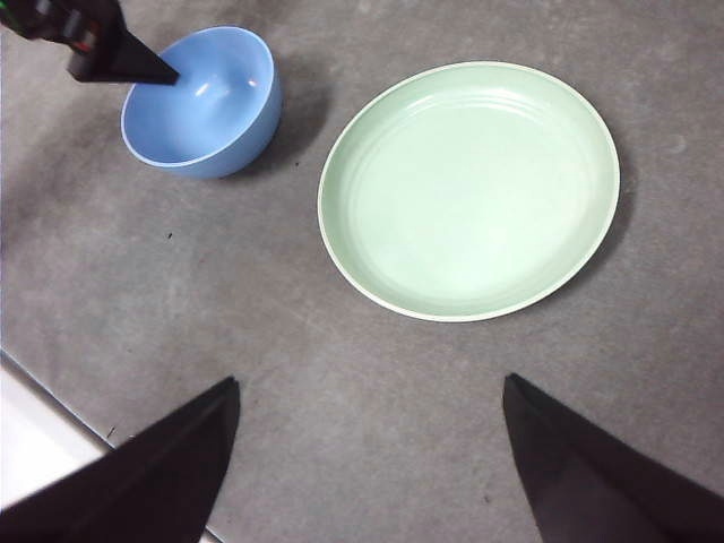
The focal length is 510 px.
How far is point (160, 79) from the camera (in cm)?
42.5
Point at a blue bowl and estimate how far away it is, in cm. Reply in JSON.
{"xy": [205, 102], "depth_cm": 45.5}
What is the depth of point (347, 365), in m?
0.343
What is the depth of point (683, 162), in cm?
33.6
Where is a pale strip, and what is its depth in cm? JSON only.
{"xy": [40, 434], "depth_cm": 38.4}
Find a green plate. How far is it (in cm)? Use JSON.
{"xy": [470, 187], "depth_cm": 36.5}
